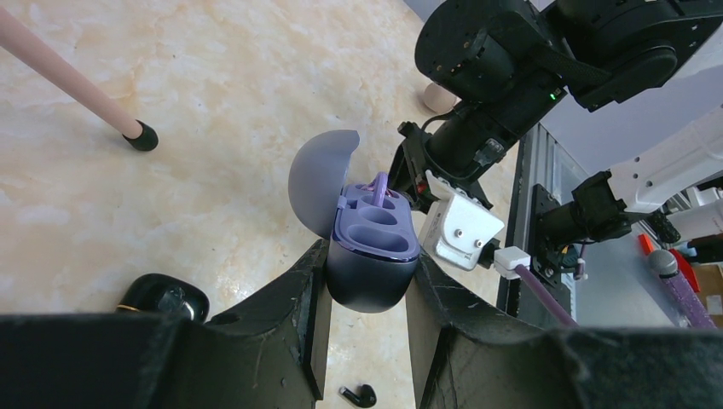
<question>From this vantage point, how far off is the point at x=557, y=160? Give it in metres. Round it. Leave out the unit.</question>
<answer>0.79</answer>
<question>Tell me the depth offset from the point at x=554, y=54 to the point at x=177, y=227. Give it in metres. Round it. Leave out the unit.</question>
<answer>0.05</answer>
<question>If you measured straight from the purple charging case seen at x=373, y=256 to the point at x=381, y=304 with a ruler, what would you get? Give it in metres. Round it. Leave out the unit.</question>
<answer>0.02</answer>
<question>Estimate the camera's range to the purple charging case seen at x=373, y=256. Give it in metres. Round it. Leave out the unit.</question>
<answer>0.10</answer>
